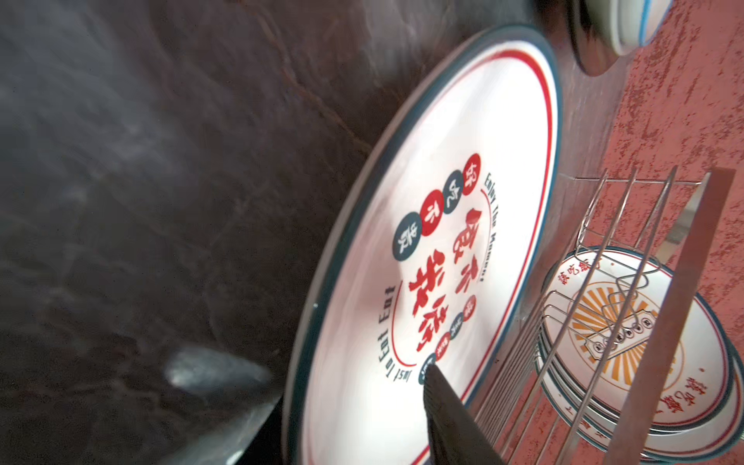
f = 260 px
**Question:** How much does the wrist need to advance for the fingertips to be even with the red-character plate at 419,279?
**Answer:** Around 0.037 meters.

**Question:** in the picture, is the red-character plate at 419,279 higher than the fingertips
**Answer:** Yes.

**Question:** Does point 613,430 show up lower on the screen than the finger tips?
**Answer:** Yes.

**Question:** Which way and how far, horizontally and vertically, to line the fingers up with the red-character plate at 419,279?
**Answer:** Right 0.025 meters, then up 0.015 meters.

